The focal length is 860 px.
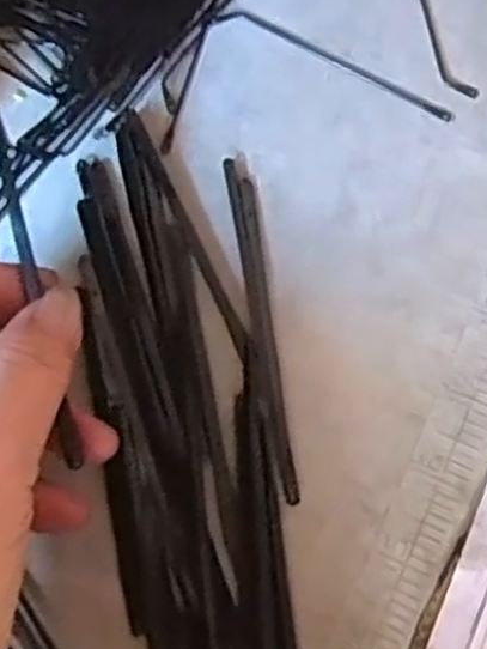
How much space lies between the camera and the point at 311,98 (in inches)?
10.97

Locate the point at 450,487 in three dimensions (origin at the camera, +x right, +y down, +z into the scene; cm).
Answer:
(5.9, 4.6, 24.7)

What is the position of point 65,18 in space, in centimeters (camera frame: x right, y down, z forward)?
(-6.1, -10.4, 29.3)

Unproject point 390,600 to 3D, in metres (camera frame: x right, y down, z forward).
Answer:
(0.041, 0.076, 0.243)

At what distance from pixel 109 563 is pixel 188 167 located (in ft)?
0.396

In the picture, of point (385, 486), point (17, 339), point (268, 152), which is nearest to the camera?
point (17, 339)

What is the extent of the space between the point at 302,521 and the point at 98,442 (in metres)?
0.061

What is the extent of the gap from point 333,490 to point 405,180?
0.098 m

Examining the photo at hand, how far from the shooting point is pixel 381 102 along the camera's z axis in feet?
0.902

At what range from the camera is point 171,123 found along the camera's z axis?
0.283 metres

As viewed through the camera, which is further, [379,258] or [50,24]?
[50,24]

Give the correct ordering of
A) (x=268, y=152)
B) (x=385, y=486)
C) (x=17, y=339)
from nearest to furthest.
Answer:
(x=17, y=339) → (x=385, y=486) → (x=268, y=152)

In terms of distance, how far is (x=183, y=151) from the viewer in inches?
10.98

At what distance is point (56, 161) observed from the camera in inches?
11.18

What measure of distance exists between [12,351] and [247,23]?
142mm

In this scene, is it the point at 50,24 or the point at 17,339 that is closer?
the point at 17,339

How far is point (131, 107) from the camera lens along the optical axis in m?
0.282

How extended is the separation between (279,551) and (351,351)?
60 mm

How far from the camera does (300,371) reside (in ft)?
0.853

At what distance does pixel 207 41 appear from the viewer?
28.6cm

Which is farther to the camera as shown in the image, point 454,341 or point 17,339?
point 454,341

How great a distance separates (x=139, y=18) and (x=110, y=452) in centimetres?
14.6

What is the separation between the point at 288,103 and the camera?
0.279 m
